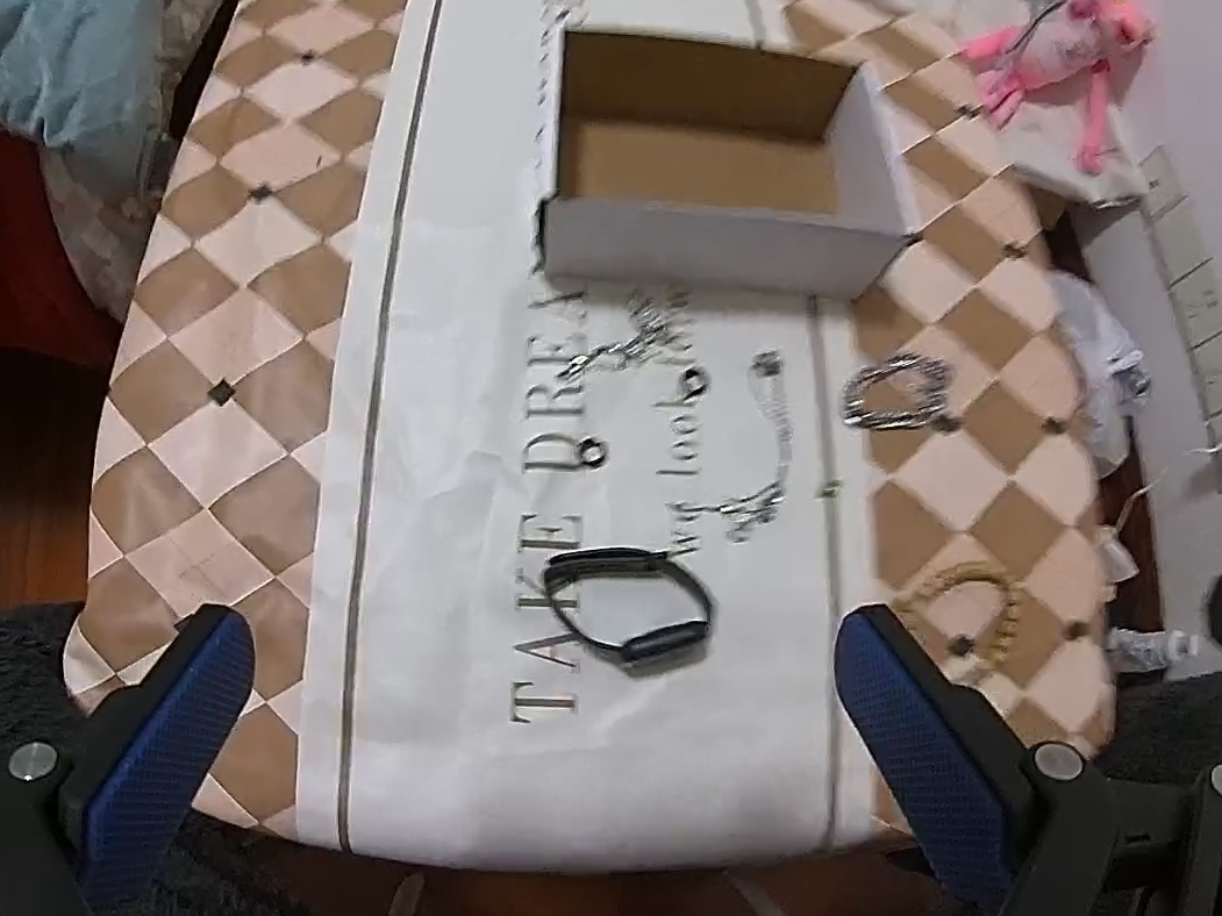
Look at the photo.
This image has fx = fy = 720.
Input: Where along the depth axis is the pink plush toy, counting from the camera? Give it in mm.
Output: I'd say 620 mm.
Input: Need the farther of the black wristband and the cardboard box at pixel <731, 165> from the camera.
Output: The cardboard box is the more distant one.
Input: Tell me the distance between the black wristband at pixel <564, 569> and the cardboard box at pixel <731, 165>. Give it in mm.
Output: Roughly 250 mm.
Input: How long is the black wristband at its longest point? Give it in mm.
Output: It's 75 mm long.
